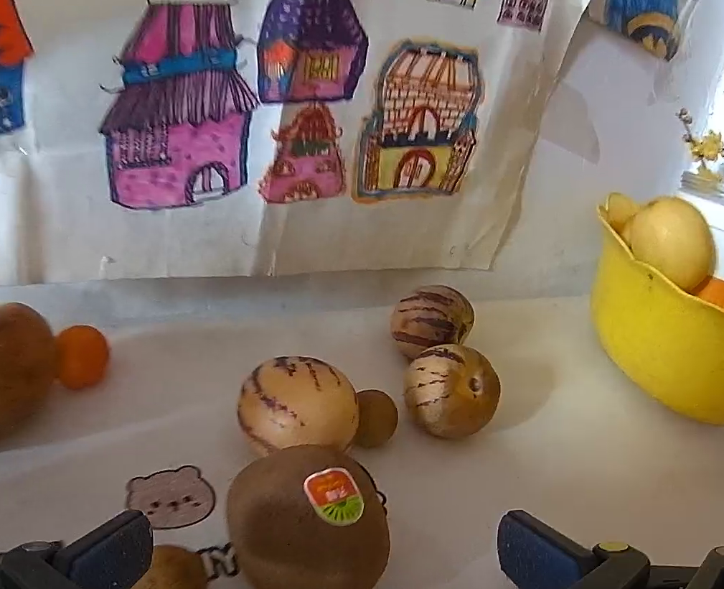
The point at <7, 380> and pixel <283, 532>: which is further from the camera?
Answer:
the point at <7, 380>
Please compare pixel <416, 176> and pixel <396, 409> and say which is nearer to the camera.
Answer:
pixel <396, 409>
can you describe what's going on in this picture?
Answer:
several round fruits, including a brown one with a sticker and some with dark purple stripes, are spread over a pale surface between two gripper fingers. a yellow container of fruit stands on the right. behind them, colorful drawings of little houses hang on the wall.
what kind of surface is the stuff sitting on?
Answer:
it's all on a pale, whitish surface with a cartoon bear face printed on it.
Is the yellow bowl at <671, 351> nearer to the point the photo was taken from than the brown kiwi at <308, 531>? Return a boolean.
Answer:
false
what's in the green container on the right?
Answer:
it's yellow, and holds fruit
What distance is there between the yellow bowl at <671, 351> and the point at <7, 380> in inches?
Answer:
14.5 in
